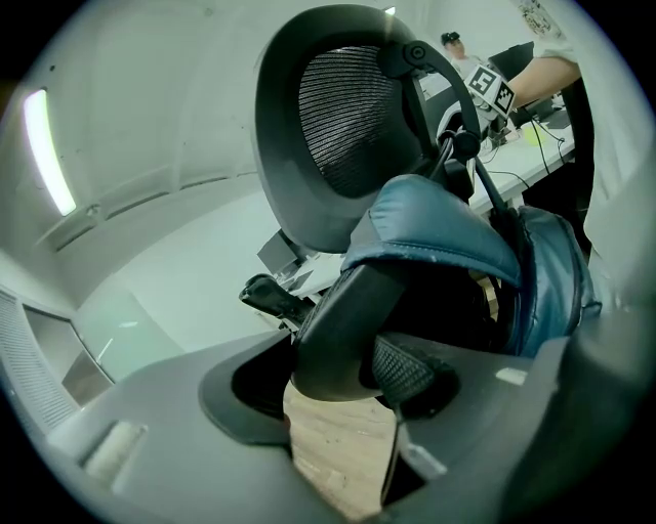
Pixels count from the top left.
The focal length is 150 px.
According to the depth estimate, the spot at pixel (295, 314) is 1.17 m from the camera.
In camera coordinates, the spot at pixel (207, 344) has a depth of 1.59 m.
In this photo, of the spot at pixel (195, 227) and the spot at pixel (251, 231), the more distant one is the spot at pixel (251, 231).
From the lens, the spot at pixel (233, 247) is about 2.42 m away.
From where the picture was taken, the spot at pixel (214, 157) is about 2.23 m away.
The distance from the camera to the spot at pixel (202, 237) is 2.07 m.
